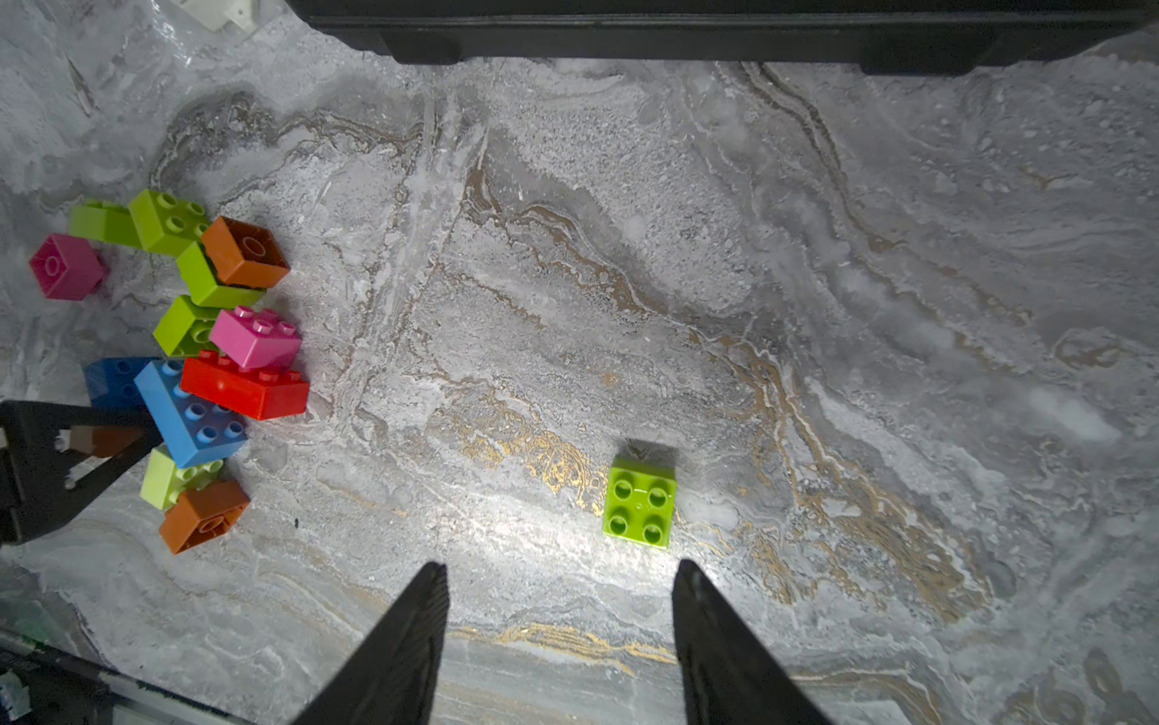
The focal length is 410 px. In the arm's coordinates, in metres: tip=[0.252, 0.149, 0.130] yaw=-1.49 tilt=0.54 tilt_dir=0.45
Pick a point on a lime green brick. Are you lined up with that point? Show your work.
Lime green brick: pixel (641, 487)
Going straight down, the gripper lands at: (609, 475)
Gap right in the picture ~ 0.015 m
Gap up in the picture ~ -0.004 m
Picture right, in the arm's axes = (cos(yaw), sin(yaw)) = (cos(-1.49), sin(-1.49)) = (0.081, -0.997)
Picture up, in the arm's axes = (-sin(yaw), cos(yaw)) = (0.997, 0.081)
Move = gap right * picture right + gap up * picture up = 0.015 * (0.081, -0.997) + (-0.004) * (0.997, 0.081) = (-0.003, -0.015) m
Target = tip + move = (0.252, 0.149) + (-0.003, -0.015) = (0.249, 0.134) m
Length of the move = sqrt((-0.003)**2 + (-0.015)**2) = 0.015 m
Lined up (within 0.02 m)? 0.015 < 0.02, so yes
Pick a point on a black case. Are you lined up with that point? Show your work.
Black case: pixel (903, 36)
Going straight down, the gripper lands at: (609, 475)
Gap right in the picture ~ 0.115 m
Gap up in the picture ~ 0.166 m
Picture right, in the arm's axes = (cos(yaw), sin(yaw)) = (cos(-1.49), sin(-1.49)) = (0.081, -0.997)
Picture up, in the arm's axes = (-sin(yaw), cos(yaw)) = (0.997, 0.081)
Move = gap right * picture right + gap up * picture up = 0.115 * (0.081, -0.997) + 0.166 * (0.997, 0.081) = (0.175, -0.101) m
Target = tip + move = (0.252, 0.149) + (0.175, -0.101) = (0.427, 0.048) m
Length of the move = sqrt(0.175**2 + (-0.101)**2) = 0.202 m
Lined up (within 0.02 m)? 0.202 >= 0.02, so no
